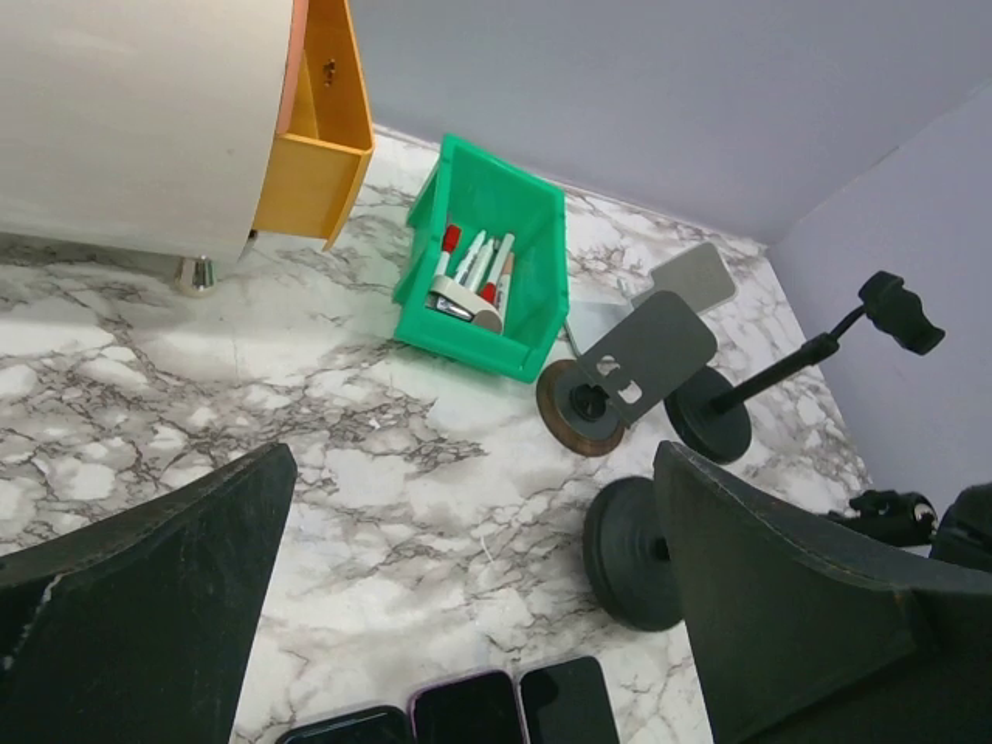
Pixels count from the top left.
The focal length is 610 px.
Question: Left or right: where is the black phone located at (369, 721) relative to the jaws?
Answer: Left.

